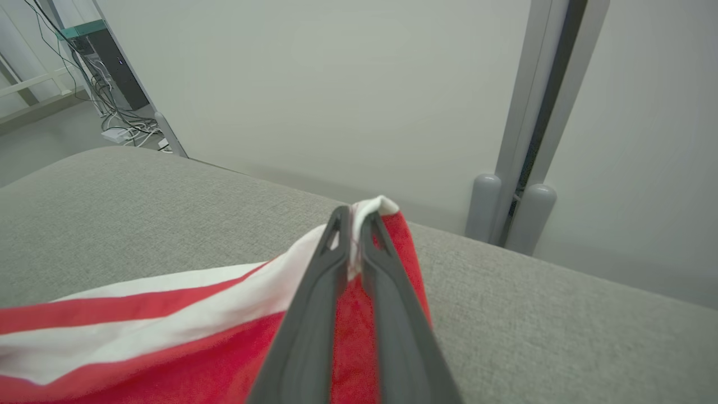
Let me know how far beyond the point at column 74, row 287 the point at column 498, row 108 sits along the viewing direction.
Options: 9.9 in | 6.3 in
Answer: 6.3 in
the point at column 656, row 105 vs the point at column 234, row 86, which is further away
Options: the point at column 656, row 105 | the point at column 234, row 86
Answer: the point at column 234, row 86
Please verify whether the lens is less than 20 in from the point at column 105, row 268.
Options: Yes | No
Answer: Yes
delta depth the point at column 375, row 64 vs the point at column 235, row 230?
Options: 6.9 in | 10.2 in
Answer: 6.9 in
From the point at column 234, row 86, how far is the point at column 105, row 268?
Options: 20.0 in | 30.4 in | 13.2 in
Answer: 20.0 in
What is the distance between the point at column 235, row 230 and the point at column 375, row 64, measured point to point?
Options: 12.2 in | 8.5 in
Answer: 12.2 in
